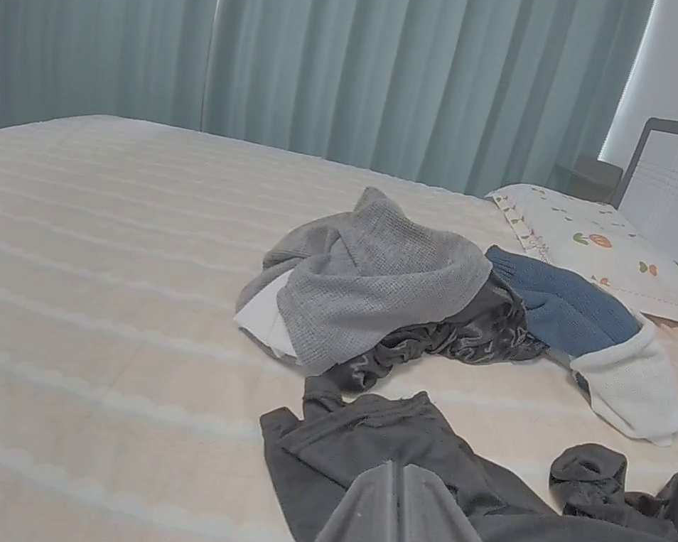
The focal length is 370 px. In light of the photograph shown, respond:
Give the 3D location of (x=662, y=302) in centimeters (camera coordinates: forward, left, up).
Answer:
(53.7, -61.2, -5.5)

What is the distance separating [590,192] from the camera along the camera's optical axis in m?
1.145

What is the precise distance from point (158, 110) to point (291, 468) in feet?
5.964

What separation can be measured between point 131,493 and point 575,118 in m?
1.727

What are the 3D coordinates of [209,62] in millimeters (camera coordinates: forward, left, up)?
(1456, 577, 893)

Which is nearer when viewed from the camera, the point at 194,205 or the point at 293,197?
the point at 194,205

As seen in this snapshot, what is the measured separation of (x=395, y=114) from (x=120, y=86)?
1327 mm

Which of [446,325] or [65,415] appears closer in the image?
[65,415]

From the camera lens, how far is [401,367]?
1.162 ft

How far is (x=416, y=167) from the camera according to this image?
1.476 meters

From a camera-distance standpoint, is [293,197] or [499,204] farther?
[499,204]

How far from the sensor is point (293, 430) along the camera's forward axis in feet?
0.812

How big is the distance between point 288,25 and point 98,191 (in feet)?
3.713

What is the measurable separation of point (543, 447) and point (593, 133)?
59.61 inches

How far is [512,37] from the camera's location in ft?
3.890

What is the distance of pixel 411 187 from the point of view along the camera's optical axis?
43.11 inches

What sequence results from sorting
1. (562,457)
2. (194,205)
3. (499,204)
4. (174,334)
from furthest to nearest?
(499,204) > (194,205) > (174,334) > (562,457)

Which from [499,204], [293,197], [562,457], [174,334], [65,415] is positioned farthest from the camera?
[499,204]

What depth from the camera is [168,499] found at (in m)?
0.201

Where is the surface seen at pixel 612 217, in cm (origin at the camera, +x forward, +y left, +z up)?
(91.9, -81.3, 17.1)

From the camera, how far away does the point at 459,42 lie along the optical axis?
1.235 metres

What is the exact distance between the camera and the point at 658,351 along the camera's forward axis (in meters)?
0.278

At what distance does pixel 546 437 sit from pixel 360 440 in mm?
188
